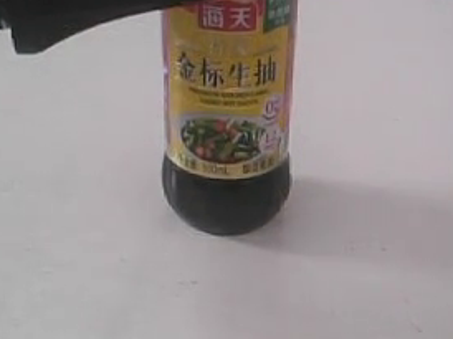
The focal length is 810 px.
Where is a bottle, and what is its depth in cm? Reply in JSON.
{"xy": [228, 42], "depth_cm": 33.6}
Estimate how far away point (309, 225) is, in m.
0.416
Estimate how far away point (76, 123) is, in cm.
48.8
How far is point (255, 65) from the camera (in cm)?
34.5
